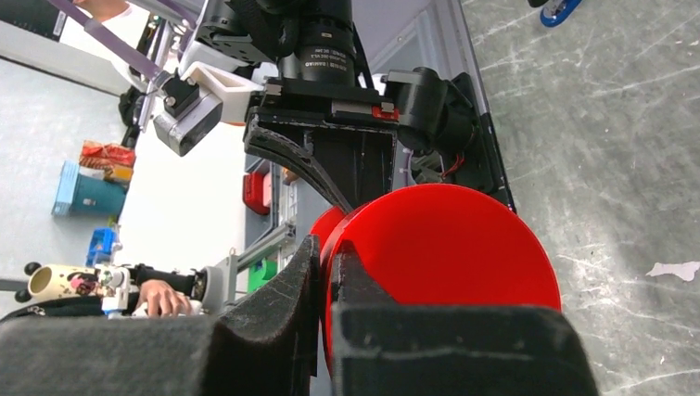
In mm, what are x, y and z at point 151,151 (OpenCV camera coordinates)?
(-1307, -306, 2632)

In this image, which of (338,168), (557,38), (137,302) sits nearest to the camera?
(338,168)

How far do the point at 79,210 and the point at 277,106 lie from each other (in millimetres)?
2737

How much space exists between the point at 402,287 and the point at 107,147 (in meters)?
2.993

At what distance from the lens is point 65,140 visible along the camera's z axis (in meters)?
2.696

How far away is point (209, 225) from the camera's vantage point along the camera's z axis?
2605mm

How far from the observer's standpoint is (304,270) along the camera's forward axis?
0.105 m

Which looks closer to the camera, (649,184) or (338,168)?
(338,168)

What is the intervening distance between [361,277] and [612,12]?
0.498m

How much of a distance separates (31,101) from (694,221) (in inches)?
136.15

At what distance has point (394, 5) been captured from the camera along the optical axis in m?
0.706

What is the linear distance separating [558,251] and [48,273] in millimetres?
2312

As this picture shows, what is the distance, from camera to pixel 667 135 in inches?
14.53

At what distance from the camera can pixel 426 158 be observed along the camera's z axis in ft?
2.012

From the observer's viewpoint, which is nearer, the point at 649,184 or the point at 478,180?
the point at 649,184

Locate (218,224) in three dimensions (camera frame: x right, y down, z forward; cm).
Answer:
(-86.6, 17.6, 264.4)

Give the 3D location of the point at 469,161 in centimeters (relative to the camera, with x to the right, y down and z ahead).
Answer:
(16.0, -4.9, 53.9)

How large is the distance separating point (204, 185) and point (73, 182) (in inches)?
29.92

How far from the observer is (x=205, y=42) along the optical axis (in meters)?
0.352

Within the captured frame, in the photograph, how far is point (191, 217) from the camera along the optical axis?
8.411 ft

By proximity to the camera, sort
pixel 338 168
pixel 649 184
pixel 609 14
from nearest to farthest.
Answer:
pixel 338 168
pixel 649 184
pixel 609 14

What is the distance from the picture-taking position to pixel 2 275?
2198 mm

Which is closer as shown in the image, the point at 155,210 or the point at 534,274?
the point at 534,274
